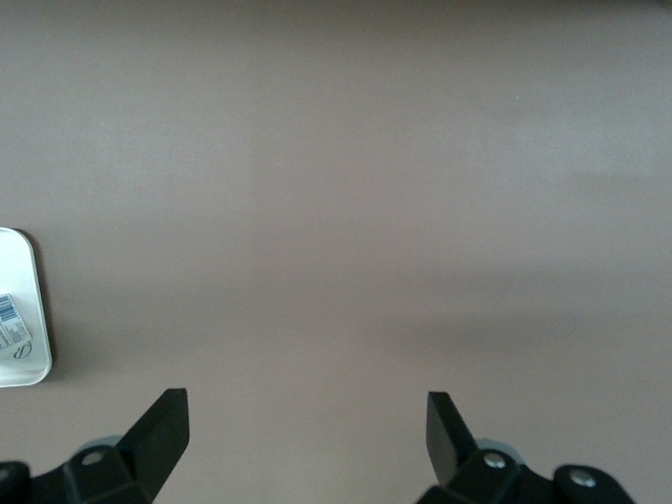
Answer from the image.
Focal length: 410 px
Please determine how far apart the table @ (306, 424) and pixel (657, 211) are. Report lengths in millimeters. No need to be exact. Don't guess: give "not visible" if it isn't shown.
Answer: about 590 mm
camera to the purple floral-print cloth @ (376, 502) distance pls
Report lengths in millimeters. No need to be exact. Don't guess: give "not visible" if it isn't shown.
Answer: not visible
